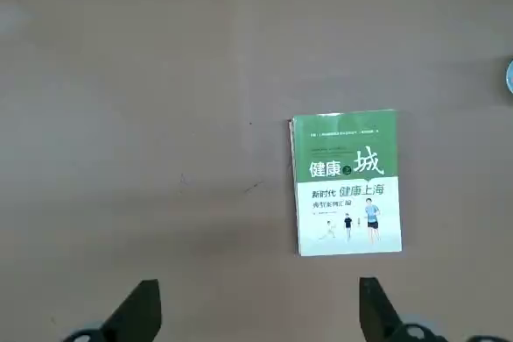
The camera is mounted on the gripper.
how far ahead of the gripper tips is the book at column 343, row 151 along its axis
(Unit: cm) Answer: roughly 41.7 centimetres
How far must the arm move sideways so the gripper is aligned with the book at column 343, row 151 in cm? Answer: right: 11.1 centimetres
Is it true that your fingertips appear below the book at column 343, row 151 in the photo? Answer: yes
